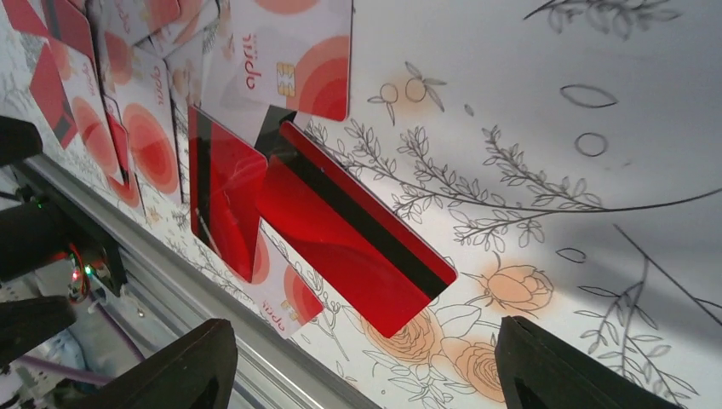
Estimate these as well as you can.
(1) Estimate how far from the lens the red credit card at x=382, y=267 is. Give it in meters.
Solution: 0.141
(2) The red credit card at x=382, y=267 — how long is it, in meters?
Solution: 0.085
